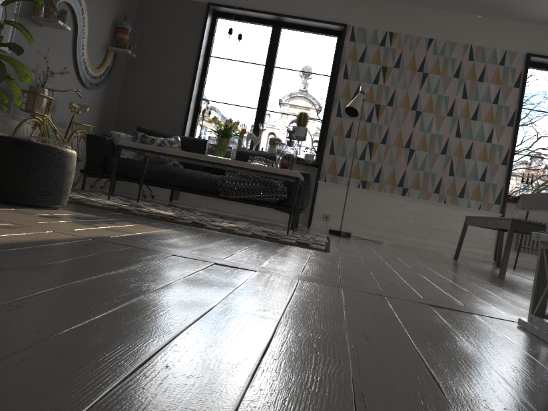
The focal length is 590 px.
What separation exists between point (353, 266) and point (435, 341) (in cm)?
161

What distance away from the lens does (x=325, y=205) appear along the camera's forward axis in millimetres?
7386

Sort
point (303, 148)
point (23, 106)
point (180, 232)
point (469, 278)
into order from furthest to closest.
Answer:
point (303, 148), point (23, 106), point (469, 278), point (180, 232)

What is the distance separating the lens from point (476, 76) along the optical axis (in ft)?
23.7

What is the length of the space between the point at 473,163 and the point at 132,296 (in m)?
6.53

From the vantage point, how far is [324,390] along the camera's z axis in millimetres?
919

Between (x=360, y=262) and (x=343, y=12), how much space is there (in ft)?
15.9

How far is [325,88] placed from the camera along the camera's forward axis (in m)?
38.2

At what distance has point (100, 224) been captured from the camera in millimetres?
2856

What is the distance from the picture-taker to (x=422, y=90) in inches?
287

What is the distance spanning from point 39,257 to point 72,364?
903 mm

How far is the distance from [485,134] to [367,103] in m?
1.50

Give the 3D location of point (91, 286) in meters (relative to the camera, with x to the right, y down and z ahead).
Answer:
(-0.42, 0.18, 1.38)

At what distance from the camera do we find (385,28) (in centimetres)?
733

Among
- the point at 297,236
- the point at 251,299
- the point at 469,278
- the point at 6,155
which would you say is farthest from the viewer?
the point at 297,236

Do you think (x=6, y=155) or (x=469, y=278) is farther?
(x=469, y=278)

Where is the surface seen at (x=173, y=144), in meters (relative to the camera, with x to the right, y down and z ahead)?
(-1.07, -0.66, 6.29)

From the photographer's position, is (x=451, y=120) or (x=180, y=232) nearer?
(x=180, y=232)

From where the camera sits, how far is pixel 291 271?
93.8 inches

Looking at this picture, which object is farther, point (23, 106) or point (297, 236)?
point (23, 106)

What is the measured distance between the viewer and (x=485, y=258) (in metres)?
7.18

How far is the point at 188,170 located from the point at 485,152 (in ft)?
12.2

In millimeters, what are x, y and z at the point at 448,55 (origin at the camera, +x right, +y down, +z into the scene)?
(2195, -1883, 7254)
